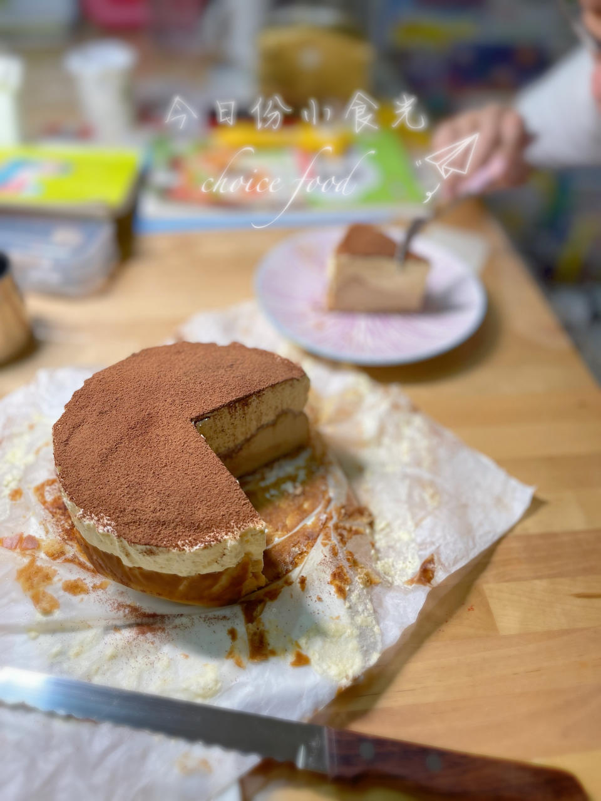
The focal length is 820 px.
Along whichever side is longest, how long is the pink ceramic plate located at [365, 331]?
Around 7.2 inches.
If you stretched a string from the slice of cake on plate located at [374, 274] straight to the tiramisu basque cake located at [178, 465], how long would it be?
Around 10.1 inches.
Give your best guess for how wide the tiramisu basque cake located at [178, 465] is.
Around 6.1 inches.
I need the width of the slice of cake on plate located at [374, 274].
Around 3.1 inches.
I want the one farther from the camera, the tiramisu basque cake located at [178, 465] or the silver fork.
The silver fork.
